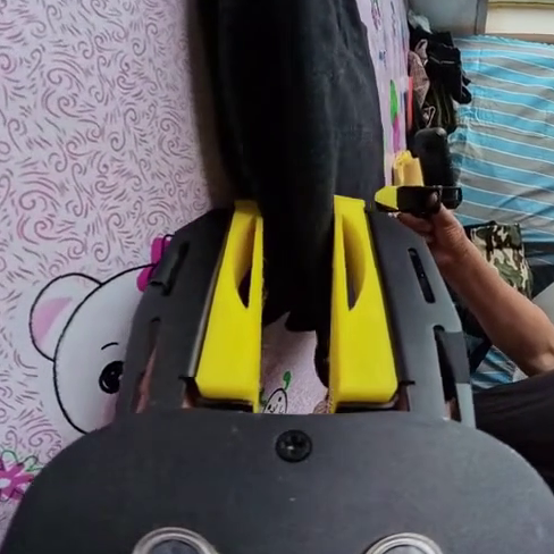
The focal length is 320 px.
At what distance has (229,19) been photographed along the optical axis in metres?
0.10

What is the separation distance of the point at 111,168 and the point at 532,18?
2347 millimetres

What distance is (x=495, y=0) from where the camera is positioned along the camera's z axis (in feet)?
3.62

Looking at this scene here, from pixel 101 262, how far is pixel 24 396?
52 millimetres

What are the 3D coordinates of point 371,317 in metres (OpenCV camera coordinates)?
(0.024, 0.011, 0.081)

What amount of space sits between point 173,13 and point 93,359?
0.14 metres

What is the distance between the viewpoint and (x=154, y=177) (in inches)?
4.49

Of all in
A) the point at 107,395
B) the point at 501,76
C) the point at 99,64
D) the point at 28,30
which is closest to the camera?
the point at 28,30

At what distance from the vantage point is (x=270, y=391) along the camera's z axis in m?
0.24

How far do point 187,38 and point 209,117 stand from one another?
1.51 inches

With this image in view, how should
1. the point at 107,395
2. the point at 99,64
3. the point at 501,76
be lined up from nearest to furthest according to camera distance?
the point at 99,64 → the point at 107,395 → the point at 501,76

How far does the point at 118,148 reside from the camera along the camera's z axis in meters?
0.10

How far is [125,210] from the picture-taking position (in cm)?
10.5

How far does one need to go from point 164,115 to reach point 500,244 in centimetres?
160.0

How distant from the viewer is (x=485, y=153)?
127.5 cm

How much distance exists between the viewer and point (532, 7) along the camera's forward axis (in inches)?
41.60

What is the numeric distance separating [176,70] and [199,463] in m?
0.13

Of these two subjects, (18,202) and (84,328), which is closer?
(18,202)

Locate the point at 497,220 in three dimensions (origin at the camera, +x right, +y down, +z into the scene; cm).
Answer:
(106.6, -22.1, 131.0)

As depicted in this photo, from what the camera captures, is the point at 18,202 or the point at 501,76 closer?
the point at 18,202

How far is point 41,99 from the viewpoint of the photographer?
68mm

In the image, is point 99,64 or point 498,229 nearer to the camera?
point 99,64

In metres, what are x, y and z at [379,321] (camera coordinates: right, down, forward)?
(0.026, 0.012, 0.080)
